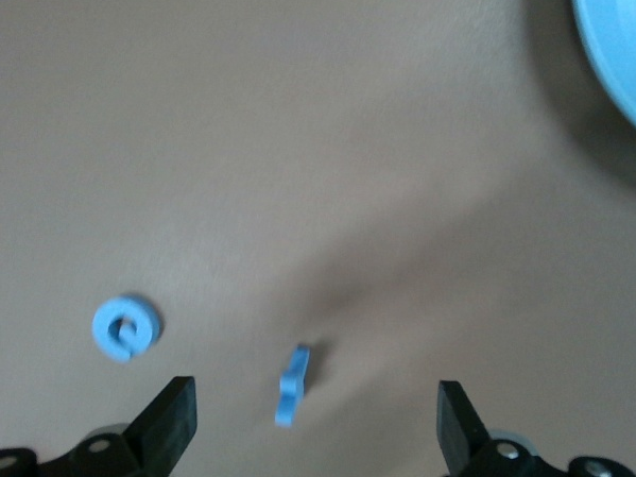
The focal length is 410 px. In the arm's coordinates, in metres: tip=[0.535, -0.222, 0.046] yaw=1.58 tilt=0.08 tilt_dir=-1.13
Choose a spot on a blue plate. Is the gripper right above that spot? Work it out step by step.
Blue plate: pixel (629, 22)
Where the gripper would land: (330, 351)
Offset right in the image ≈ 0.135 m
Offset up in the image ≈ 0.154 m
Image right, in the arm's axes = (cos(yaw), sin(yaw)) = (cos(1.58), sin(1.58)) = (-0.009, 1.000)
Image up, in the arm's axes = (-sin(yaw), cos(yaw)) = (-1.000, -0.009)
Move = offset right * image right + offset up * image up = 0.135 * (-0.009, 1.000) + 0.154 * (-1.000, -0.009) = (-0.155, 0.134) m
New position = tip + move = (0.535, -0.222) + (-0.155, 0.134) = (0.380, -0.088) m
Length of the move = sqrt((-0.155)^2 + 0.134^2) = 0.205 m
Lined up (within 0.02 m)? 0.205 >= 0.02, so no
